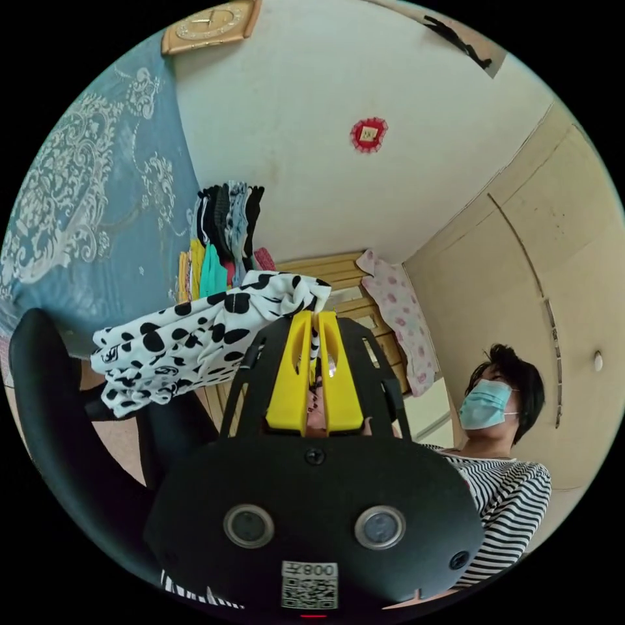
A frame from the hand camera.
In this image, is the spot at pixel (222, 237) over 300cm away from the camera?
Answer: no
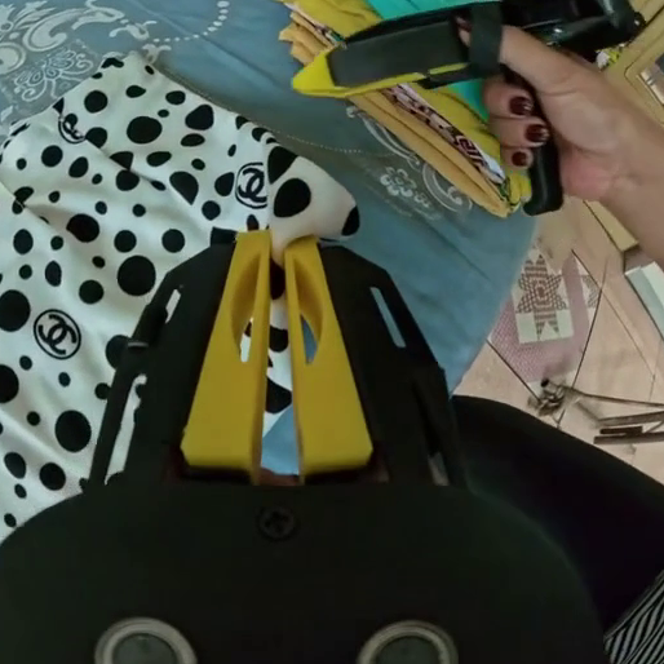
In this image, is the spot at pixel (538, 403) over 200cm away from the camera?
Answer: no
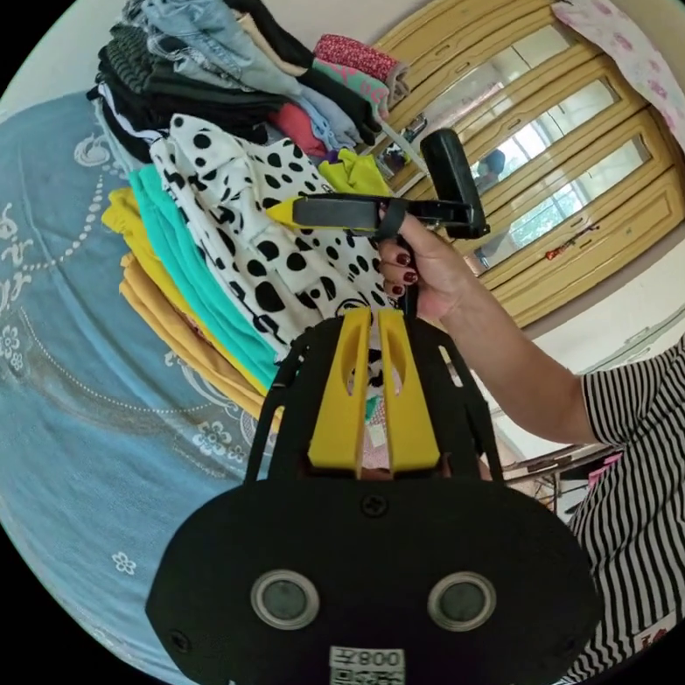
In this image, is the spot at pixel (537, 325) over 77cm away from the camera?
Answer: yes
